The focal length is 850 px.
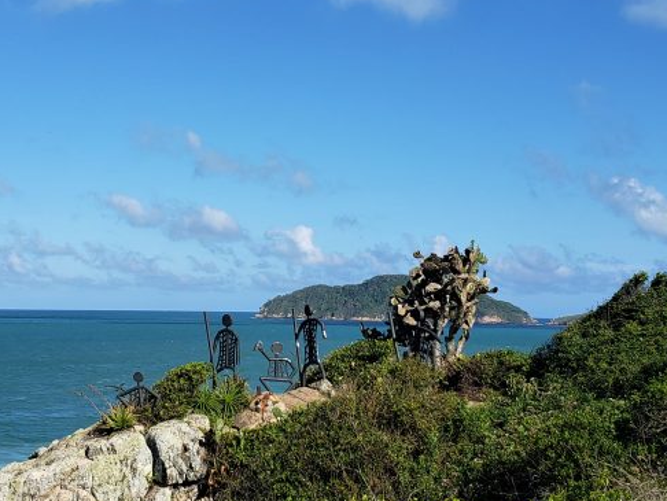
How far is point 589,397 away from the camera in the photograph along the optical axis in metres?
16.9

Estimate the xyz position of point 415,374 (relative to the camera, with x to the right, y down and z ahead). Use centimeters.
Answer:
(199, 308, 2121)

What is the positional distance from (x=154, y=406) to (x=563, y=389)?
30.2ft

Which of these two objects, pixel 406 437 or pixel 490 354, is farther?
pixel 490 354

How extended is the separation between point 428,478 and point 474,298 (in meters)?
14.2

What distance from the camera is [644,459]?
12.0 metres

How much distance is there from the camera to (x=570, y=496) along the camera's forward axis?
10.6 meters

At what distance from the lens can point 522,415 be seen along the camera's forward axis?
16.4 m

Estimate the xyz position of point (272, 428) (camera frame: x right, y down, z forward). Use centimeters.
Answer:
(-129, 374, 1769)

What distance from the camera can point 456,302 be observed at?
27342mm

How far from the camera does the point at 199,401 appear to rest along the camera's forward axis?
18.9m

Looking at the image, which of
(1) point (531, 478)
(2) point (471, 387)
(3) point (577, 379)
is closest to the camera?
(1) point (531, 478)

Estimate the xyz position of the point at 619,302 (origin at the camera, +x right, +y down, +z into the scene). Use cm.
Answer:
(891, 166, 2724)

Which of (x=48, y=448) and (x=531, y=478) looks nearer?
(x=531, y=478)

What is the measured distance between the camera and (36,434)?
4345cm

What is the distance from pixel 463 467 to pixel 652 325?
378 inches

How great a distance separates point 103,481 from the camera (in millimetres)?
16258

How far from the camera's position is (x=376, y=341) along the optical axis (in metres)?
28.5

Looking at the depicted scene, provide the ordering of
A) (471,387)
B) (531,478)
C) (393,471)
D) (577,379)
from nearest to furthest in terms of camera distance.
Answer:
1. (531,478)
2. (393,471)
3. (577,379)
4. (471,387)

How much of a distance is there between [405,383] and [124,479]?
6996 millimetres

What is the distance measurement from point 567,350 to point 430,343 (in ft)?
17.6

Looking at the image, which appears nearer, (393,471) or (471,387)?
(393,471)

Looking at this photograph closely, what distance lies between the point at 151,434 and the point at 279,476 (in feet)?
9.75
